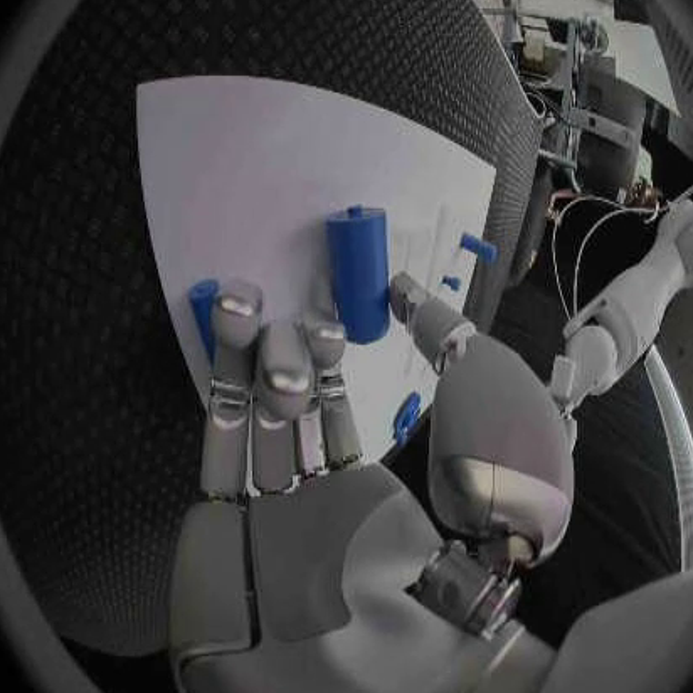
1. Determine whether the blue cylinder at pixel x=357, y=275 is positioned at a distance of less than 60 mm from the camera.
Nope.
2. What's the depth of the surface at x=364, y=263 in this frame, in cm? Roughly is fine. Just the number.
11
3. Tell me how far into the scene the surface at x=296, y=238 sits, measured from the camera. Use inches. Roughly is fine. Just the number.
5
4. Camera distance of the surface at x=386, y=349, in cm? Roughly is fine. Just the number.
23
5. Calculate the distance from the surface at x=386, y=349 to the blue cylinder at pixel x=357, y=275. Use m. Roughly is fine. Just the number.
0.12
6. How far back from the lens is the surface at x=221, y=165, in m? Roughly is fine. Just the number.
0.08
